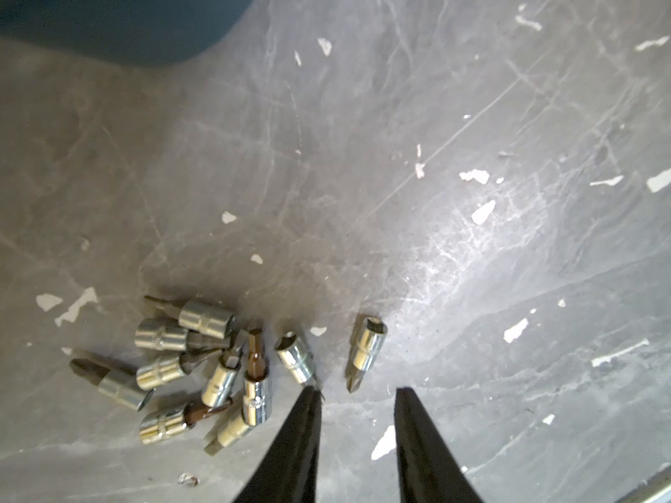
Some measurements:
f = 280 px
> Checking: how far is pixel (222, 72) from the desktop seen at (515, 130)?
Best guess: 10.4 cm.
> Checking: how far is pixel (253, 61) from pixel (368, 39)?
Best guess: 3.8 cm.
> Checking: how far is pixel (550, 333) from pixel (516, 164)?
Best guess: 7.4 cm.
> Checking: how far is pixel (250, 58) from pixel (492, 309)?
Best guess: 12.9 cm.
> Judging by depth only, is pixel (222, 72) nearer to the viewer than pixel (550, 333)?
Yep.
> what is distance of pixel (253, 61) to the camera
Roughly 9.3 cm from the viewpoint.
> What's the camera-distance offset of pixel (492, 309) beyond pixel (250, 58)?
It's 2.5 cm farther away.
> Please tell me the depth of the desktop seen at (515, 130) as seen from the camera.
The desktop seen at (515, 130) sits about 9.7 cm away.
